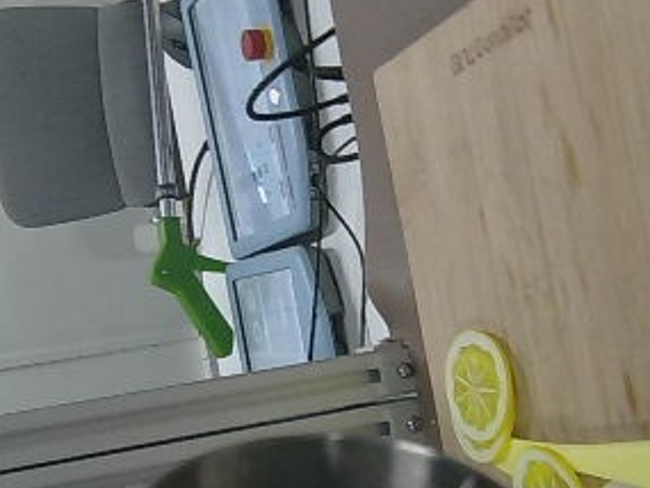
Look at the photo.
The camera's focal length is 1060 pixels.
What's the straight distance from the surface at [548, 279] over to the surface at [65, 261] (centimetres)? Answer: 215.7
How far is the surface at [432, 87] to the surface at [434, 302] (centimetres)? Answer: 11.6
I'd like the distance from the camera to the surface at [195, 39]. Use centimetres. Answer: 117.4
Tell me how far into the scene the surface at [432, 87] sits, measured from the camera. Use centimetres. Answer: 57.1
Compared with the surface at [434, 302], is the surface at [548, 279] closer to the camera? Answer: yes
Report the depth value at the surface at [65, 261]. Use centimetres. Answer: 252.7
